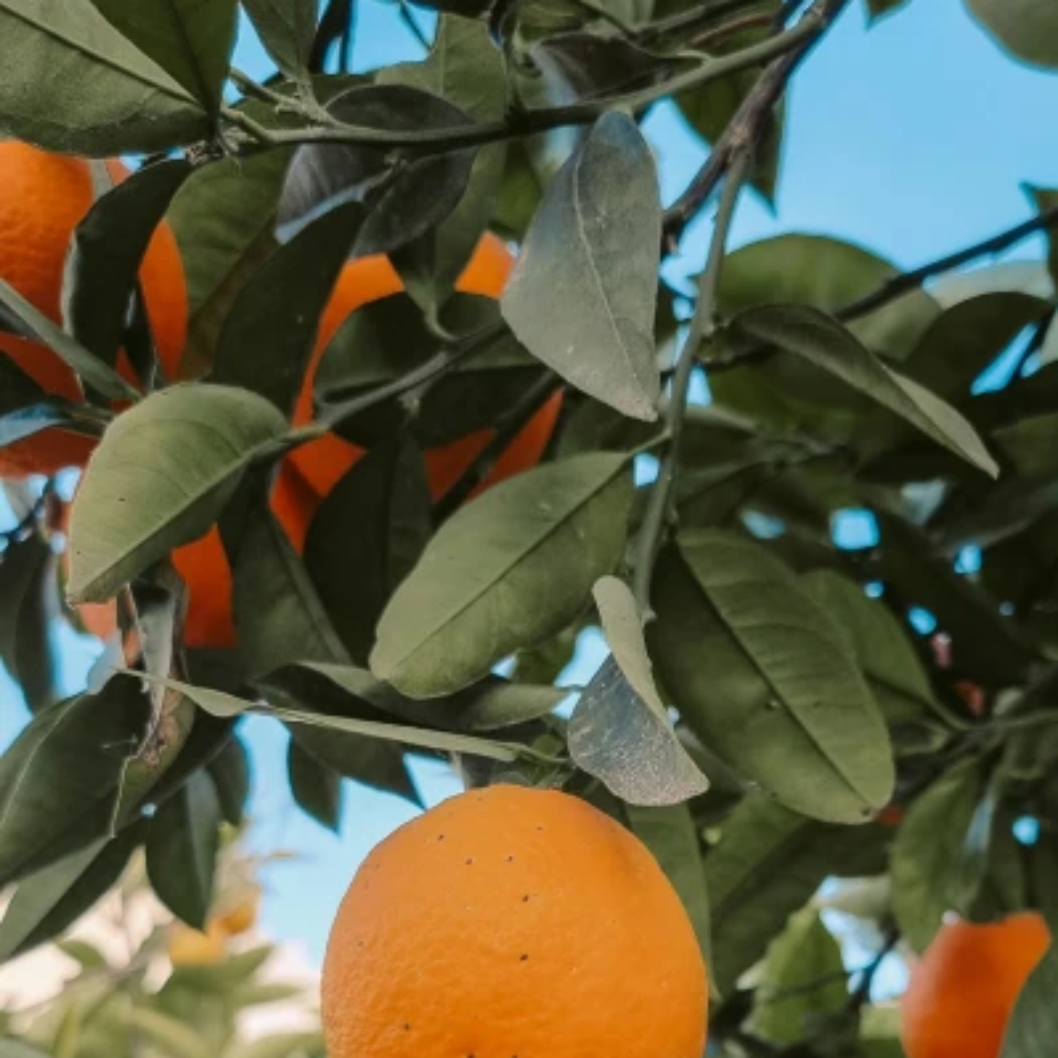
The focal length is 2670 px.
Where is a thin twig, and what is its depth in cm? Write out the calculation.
Position in the image: (685, 380)
Endpoints: (643, 608), (749, 136)
Size in pixels = sqrt((749 - 643)**2 + (608 - 136)**2) = 484 px
True size ~ 10.0 cm
Depth = focal length * true size / size in pixels = 2670 * 10.0 / 484 = 55.2 cm
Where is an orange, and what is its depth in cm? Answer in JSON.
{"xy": [515, 998], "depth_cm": 50.5}
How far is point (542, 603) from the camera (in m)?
0.548
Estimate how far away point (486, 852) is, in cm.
50.4
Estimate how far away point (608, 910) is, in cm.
51.0
